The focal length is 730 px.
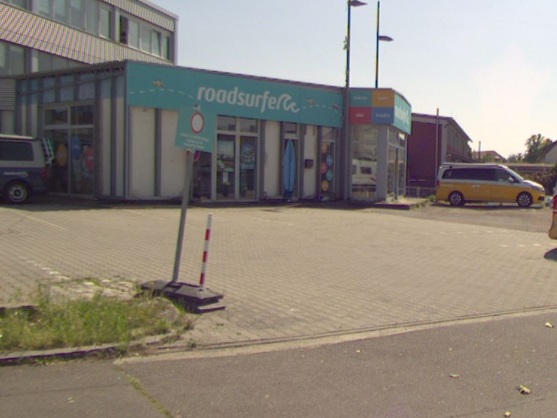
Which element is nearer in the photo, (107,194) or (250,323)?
(250,323)

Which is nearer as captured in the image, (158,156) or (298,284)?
(298,284)

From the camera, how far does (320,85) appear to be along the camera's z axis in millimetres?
27998

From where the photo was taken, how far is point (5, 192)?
894 inches

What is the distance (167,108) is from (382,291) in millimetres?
16076

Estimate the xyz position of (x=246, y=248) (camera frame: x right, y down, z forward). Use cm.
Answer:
(-52, 67, 1295)

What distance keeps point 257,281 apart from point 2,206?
1369 centimetres

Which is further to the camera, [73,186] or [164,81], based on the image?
[73,186]

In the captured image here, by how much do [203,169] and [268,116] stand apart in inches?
181

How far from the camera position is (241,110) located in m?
25.5

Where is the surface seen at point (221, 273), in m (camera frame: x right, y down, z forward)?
(-0.73, 0.84, 10.06)

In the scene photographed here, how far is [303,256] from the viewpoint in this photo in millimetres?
12141

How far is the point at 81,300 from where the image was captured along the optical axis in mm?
6919

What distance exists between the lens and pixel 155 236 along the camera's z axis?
1442 centimetres

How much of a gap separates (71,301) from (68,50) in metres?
34.3

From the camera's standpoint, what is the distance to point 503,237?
54.8 feet

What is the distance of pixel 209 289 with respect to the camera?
877 cm

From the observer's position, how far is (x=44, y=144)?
23398mm

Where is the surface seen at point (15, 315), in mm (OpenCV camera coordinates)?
(-2076, 828, 6289)

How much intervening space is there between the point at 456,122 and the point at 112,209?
182ft

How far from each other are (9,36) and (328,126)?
15.5 meters

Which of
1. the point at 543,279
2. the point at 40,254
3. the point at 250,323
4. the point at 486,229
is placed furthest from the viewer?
the point at 486,229

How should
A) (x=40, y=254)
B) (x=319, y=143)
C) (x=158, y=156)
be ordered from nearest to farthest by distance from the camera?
(x=40, y=254), (x=158, y=156), (x=319, y=143)
